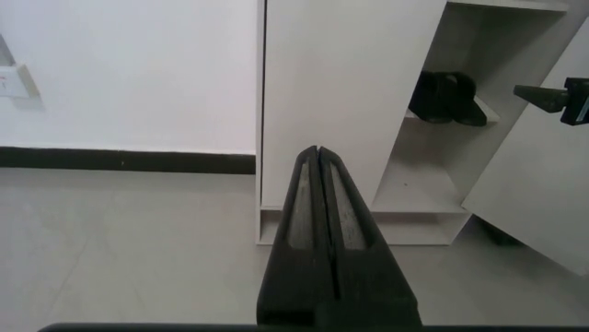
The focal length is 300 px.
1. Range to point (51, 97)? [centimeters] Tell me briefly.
Around 67.7 centimeters.
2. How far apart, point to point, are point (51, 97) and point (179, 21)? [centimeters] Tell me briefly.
roughly 35.5 centimeters
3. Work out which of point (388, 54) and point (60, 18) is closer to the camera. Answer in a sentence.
Point (388, 54) is closer to the camera.
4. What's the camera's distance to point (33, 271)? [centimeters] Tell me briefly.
Approximately 59.6 centimeters.
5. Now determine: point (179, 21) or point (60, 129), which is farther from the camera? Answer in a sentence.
Point (60, 129) sits farther back.
